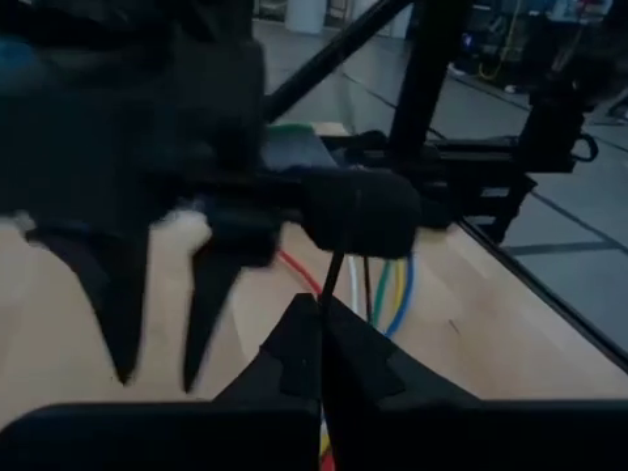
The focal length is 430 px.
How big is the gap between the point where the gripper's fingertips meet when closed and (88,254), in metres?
0.09

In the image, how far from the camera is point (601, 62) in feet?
1.76

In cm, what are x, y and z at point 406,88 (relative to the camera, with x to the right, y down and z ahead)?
(10.3, -16.6, 48.8)

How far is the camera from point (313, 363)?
0.227 feet

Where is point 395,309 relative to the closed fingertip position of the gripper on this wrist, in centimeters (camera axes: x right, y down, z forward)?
(5.6, 3.3, 19.8)

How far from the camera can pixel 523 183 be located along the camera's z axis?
0.61 metres

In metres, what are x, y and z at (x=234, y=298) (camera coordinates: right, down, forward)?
(-0.055, 0.044, 0.288)

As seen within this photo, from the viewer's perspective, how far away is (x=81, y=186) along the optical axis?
0.10m

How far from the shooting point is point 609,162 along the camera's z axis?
338.0 centimetres

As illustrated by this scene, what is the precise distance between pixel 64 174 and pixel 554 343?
32.0cm

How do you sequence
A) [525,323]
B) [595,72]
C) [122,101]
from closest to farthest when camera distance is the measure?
1. [122,101]
2. [525,323]
3. [595,72]

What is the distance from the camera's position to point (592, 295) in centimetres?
178.1

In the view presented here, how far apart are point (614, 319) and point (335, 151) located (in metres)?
1.68

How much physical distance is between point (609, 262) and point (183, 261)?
89.16 inches

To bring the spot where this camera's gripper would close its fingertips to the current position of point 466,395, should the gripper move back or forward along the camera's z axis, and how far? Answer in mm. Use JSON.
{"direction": "back", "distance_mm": 49}

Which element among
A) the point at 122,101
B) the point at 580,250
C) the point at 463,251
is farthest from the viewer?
the point at 580,250

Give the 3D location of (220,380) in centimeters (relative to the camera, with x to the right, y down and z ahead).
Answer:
(-5.2, 8.0, 23.0)

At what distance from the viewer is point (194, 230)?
13.83 inches

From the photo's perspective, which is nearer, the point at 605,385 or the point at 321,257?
the point at 605,385

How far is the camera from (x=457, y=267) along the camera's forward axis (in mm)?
371

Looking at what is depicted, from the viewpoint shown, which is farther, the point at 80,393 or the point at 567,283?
the point at 567,283

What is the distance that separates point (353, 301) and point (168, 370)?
13.6 centimetres

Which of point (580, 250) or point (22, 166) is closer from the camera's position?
point (22, 166)

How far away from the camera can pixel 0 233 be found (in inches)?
12.01

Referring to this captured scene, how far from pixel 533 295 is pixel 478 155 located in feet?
0.91

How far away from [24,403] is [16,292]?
9.1 cm

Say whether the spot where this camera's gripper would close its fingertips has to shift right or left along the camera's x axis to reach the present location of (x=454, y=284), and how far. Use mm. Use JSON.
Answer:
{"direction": "right", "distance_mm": 110}
